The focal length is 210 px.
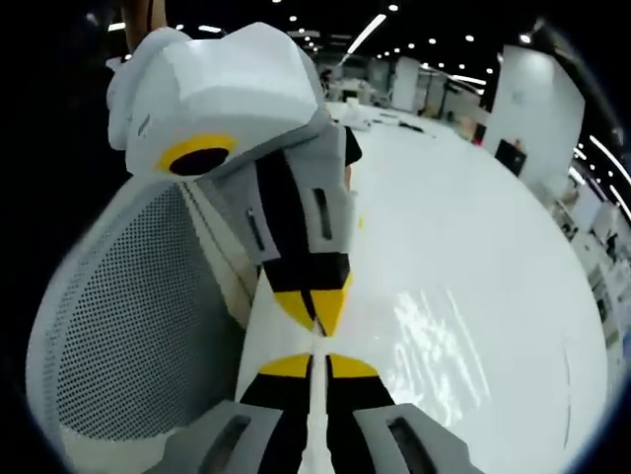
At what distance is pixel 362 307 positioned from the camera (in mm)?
221

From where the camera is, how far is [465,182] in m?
0.486

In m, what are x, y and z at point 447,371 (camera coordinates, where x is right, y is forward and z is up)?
(0.142, 0.167, -0.130)

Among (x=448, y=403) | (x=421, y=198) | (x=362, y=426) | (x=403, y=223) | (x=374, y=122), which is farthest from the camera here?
(x=374, y=122)

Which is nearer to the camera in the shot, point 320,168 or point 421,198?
point 320,168

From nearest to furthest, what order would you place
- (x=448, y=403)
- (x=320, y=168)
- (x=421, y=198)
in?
(x=320, y=168)
(x=448, y=403)
(x=421, y=198)

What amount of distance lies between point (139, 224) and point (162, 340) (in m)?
0.105

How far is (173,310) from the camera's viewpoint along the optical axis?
0.515 feet

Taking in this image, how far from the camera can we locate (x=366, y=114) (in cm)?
96.8

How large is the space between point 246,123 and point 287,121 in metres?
0.014

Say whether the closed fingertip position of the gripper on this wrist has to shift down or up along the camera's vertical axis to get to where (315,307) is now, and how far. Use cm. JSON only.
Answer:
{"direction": "up", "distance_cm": 2.1}

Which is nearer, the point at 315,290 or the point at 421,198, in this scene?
the point at 315,290

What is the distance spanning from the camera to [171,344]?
5.60 inches

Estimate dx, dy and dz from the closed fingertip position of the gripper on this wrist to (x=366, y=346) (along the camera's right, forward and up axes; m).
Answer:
(0.039, 0.064, -0.039)

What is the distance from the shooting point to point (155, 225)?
0.154 metres

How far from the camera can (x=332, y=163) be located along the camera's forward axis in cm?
8.8

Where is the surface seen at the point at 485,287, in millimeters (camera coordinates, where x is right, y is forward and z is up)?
(260, 241, -54)

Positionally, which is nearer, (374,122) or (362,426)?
(362,426)

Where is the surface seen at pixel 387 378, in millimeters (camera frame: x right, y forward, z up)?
(70, 168, -123)

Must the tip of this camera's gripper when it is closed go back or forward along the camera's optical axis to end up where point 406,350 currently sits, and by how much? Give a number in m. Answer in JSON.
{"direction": "forward", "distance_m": 0.060}

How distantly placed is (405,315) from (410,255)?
0.097 meters

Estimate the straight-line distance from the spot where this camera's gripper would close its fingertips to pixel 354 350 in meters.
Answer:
0.078

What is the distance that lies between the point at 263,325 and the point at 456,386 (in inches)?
8.83

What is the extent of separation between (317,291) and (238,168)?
0.278 feet

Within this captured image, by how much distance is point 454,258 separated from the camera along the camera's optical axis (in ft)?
0.910

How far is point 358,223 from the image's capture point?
311 millimetres

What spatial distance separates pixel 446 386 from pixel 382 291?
0.138 meters
